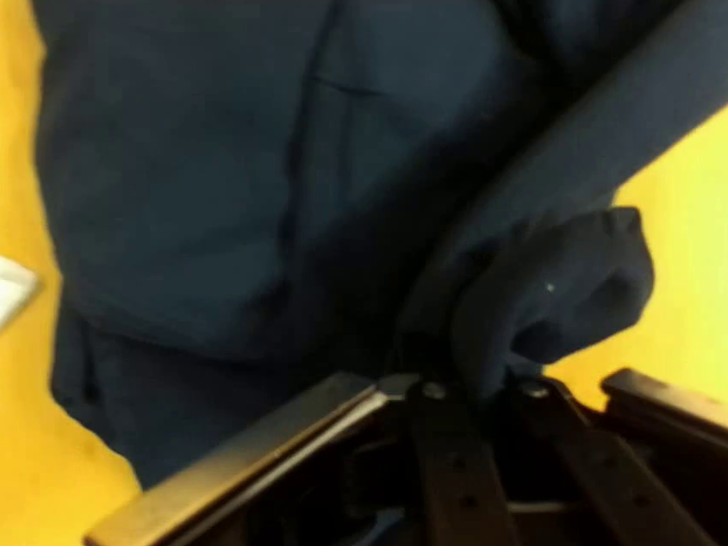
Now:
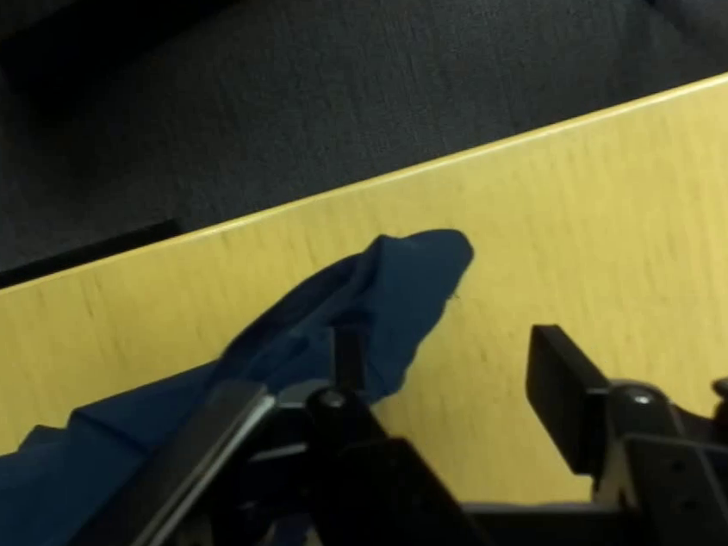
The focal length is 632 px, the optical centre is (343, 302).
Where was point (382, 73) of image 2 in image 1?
out of view
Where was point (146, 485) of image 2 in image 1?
on the gripper
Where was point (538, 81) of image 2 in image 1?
out of view
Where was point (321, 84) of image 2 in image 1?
out of view
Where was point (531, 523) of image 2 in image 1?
on the gripper
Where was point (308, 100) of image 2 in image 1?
out of view
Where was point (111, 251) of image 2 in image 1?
out of view
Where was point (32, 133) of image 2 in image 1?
out of view
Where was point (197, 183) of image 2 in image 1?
out of view
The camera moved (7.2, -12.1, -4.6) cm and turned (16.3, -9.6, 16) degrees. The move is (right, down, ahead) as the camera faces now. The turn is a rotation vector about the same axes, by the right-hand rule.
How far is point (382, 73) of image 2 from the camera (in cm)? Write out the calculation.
Same point in image 1: out of view, so can't triangulate
Depth ≈ 99.5 cm
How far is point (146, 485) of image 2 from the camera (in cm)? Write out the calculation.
Same point in image 1: it moves with the camera, so can't triangulate
Depth ≈ 9.5 cm
